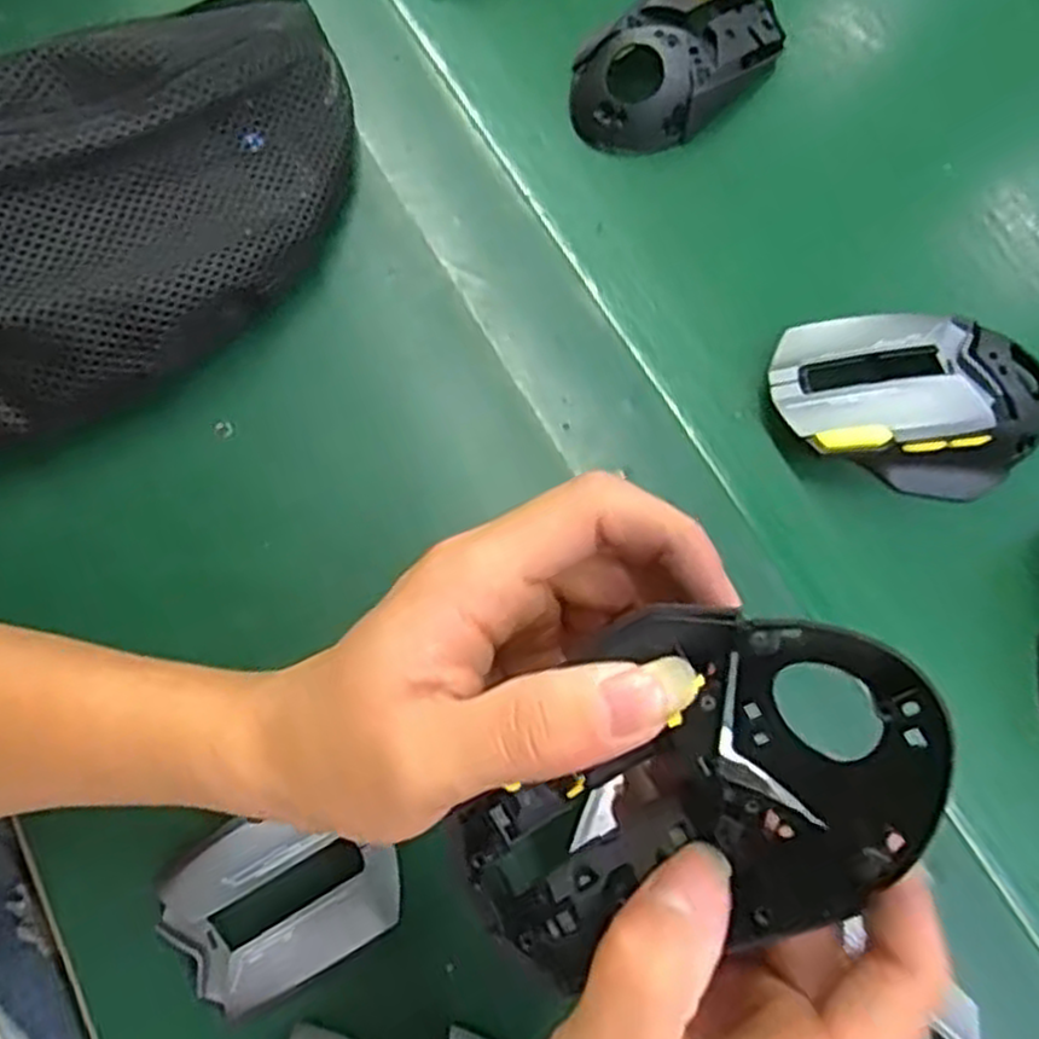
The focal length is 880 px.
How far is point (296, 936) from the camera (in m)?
0.30
